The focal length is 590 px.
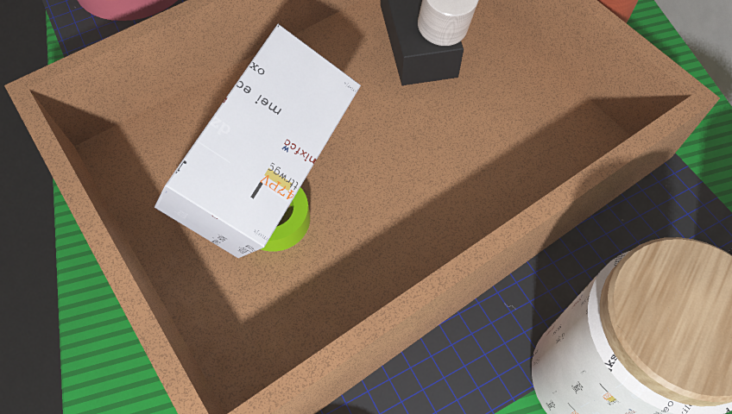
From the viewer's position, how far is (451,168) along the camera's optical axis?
46.6 centimetres

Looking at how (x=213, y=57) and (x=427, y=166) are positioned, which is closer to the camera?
(x=427, y=166)

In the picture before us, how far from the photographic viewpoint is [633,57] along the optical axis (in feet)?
1.426

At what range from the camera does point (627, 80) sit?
17.74 inches

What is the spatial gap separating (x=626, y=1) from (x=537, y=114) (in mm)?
113

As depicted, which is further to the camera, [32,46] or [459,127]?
[32,46]

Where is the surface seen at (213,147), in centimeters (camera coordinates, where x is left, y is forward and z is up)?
(8.9, 34.4, 3.4)

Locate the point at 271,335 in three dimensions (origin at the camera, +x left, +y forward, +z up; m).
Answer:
(0.065, 0.403, -0.088)

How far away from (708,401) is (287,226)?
27.3cm

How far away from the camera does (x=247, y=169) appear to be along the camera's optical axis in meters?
0.350

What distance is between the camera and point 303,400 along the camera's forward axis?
33.3cm

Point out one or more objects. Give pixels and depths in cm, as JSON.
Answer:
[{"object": "cylinder", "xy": [445, 20], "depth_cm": 44.8}, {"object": "box", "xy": [259, 146], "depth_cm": 35.5}]

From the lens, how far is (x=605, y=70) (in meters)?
0.464

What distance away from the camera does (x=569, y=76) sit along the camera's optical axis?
503 mm

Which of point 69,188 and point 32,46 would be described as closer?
point 69,188

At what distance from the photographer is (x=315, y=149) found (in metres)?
0.369

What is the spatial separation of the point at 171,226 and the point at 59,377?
925 millimetres

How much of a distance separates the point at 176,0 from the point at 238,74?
0.381 ft
